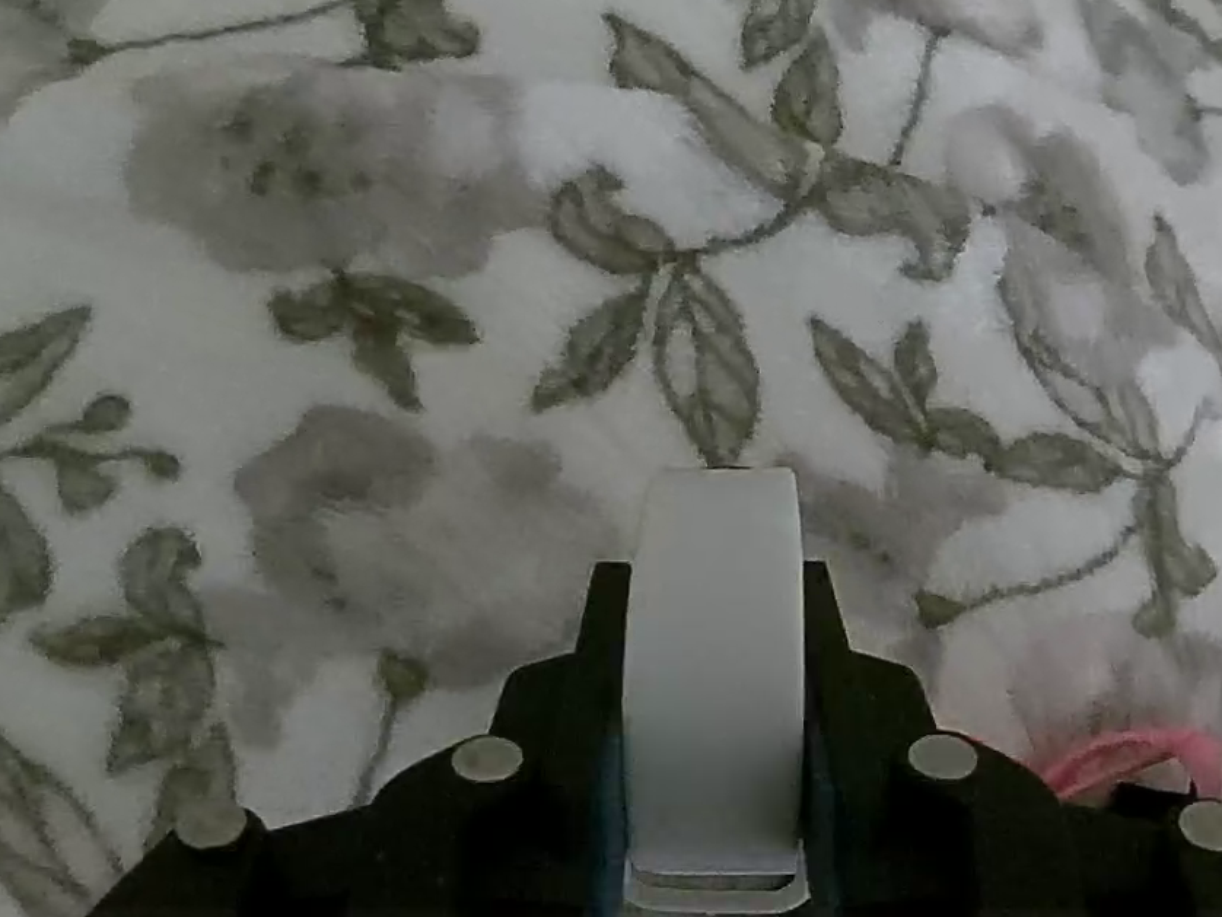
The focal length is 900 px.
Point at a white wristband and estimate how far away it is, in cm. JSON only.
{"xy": [713, 669], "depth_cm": 9.1}
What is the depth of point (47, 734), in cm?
10.9
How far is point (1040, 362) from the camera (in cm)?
19.1
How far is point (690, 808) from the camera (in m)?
0.086
